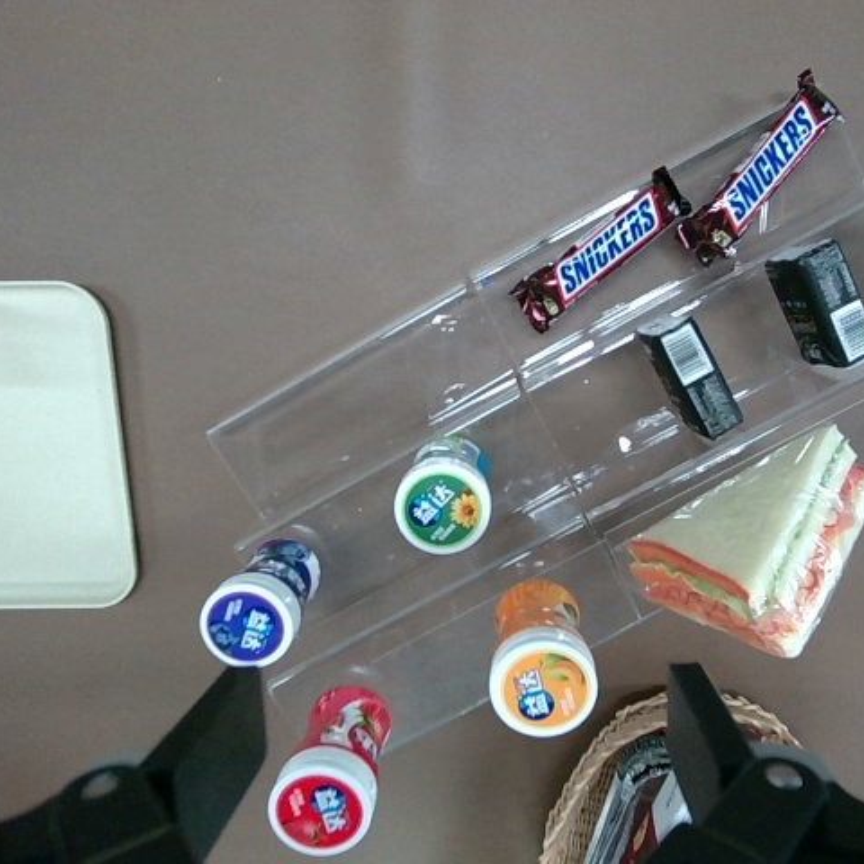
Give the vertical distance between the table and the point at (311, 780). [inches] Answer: 9.3
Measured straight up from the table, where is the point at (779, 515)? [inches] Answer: 8.3
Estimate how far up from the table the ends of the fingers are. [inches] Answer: 16.1
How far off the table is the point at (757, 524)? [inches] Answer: 8.3
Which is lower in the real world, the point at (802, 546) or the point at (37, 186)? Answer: point at (37, 186)
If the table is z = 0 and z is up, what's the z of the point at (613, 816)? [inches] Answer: 2.6
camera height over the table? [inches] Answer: 21.6
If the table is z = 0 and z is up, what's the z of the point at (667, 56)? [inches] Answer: 0.0
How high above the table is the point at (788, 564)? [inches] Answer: 9.2
